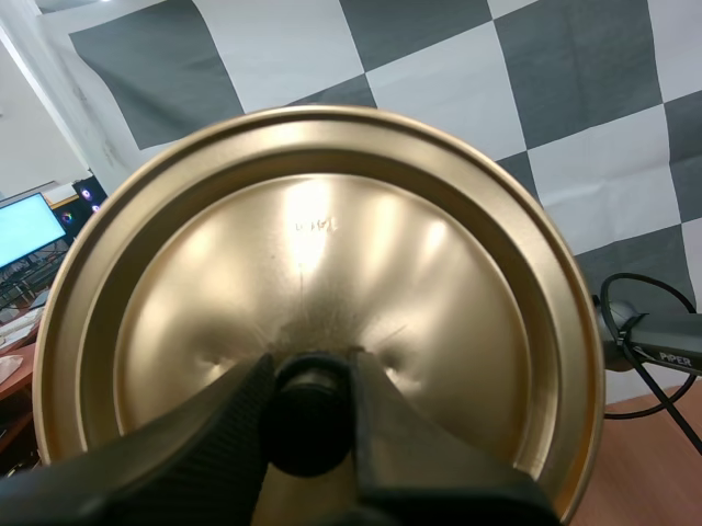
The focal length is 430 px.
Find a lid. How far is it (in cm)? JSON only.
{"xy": [291, 230], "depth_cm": 15.1}
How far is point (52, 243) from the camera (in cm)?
330.9
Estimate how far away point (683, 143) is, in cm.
50.6
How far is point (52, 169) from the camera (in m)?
3.658
